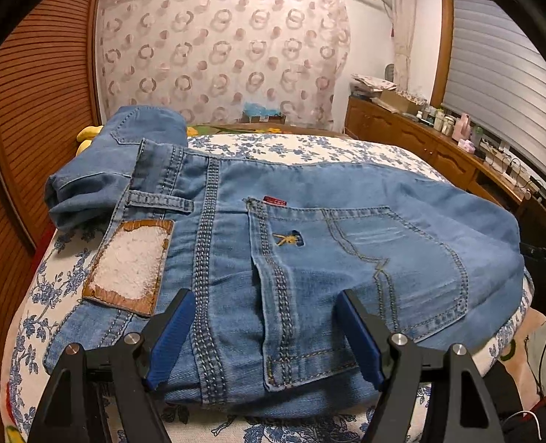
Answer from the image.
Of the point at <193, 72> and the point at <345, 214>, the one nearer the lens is the point at <345, 214>.
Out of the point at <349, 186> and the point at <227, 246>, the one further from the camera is the point at <349, 186>.
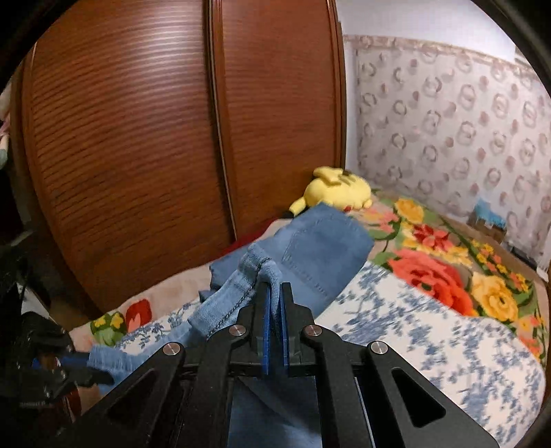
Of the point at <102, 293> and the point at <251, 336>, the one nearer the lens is the point at <251, 336>.
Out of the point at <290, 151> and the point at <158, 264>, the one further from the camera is the point at <290, 151>.
